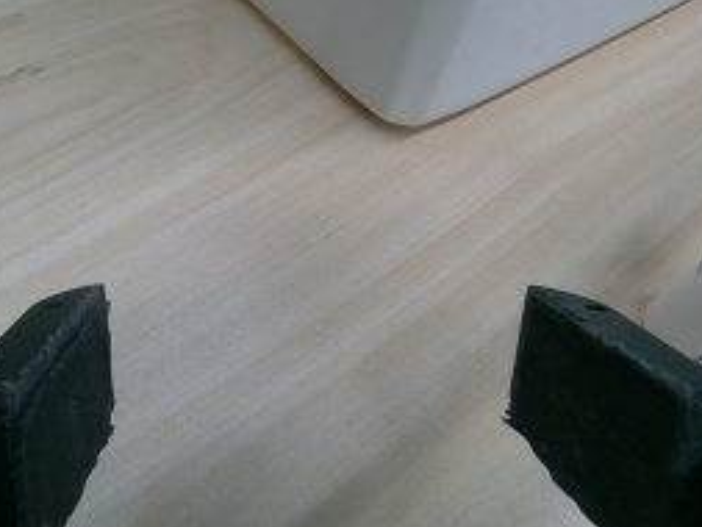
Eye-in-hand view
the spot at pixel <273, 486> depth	12.5 centimeters.
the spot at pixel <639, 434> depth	7.9 centimeters.
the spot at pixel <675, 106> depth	22.2 centimeters.
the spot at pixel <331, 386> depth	14.1 centimeters.
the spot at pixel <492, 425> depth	14.3 centimeters.
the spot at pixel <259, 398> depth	13.5 centimeters.
